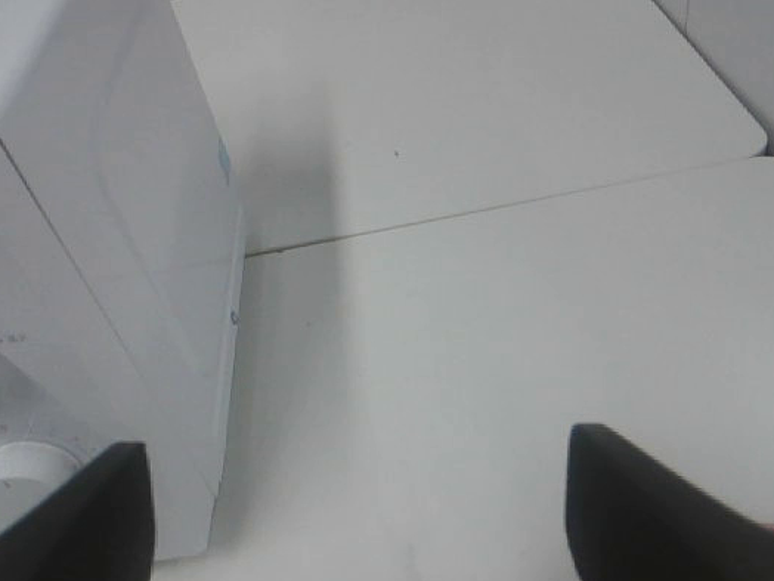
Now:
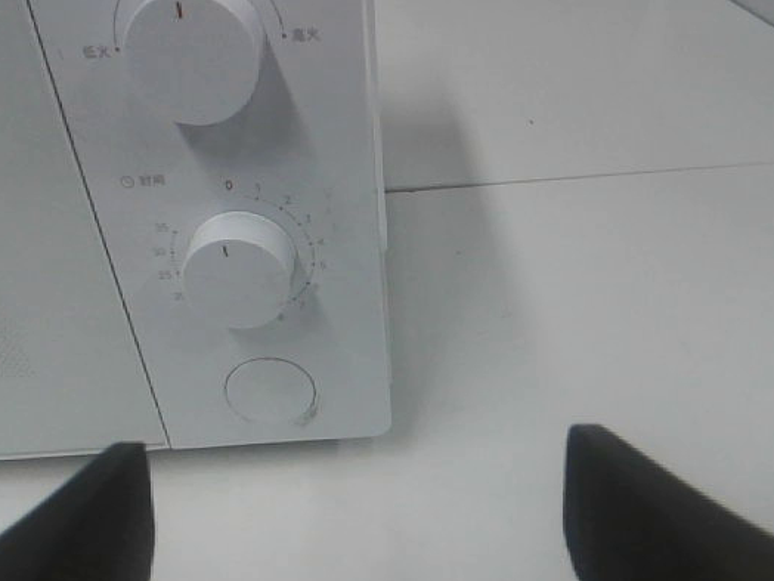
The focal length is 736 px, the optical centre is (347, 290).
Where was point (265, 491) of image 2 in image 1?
out of view
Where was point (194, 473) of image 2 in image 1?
out of view
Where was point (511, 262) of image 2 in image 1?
[351, 332]
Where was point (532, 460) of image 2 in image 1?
[332, 550]
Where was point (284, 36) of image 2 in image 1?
[1, 341]
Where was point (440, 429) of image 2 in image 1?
[266, 524]
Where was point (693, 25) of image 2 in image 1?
out of view
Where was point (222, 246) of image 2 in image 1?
[3, 481]
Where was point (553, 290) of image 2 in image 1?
[380, 362]
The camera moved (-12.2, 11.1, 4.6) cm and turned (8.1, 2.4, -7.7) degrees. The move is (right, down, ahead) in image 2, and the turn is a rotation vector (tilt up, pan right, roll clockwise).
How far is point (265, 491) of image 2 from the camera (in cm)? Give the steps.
In image 1: out of view, so can't triangulate
Estimated depth ~ 31.0 cm
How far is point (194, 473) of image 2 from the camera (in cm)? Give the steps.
In image 1: out of view, so can't triangulate
Estimated depth ~ 32.1 cm
